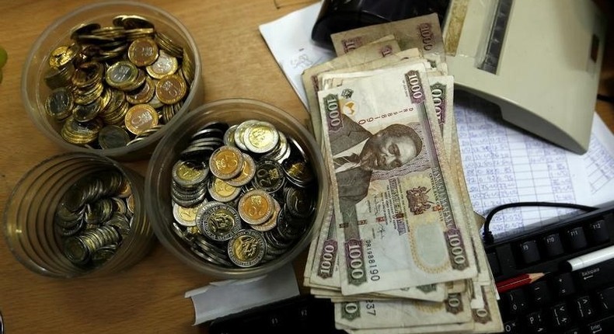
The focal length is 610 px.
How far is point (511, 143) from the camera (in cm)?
44.7
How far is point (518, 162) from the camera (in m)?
0.441
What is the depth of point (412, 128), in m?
0.418
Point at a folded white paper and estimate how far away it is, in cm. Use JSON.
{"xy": [242, 293], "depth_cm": 40.2}
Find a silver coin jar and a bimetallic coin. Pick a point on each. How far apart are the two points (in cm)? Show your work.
Silver coin jar: pixel (77, 217), depth ~ 39.2 cm
Bimetallic coin: pixel (218, 220), depth ~ 39.7 cm
Offset in the image plane ~ 9.0 cm
Depth offset = 39.7 - 39.2 = 0.5 cm
Total distance = sqrt(offset in the image plane**2 + depth offset**2) = sqrt(9.0**2 + 0.5**2) = 9.0 cm
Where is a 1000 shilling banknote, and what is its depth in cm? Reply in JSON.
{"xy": [392, 185], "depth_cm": 40.7}
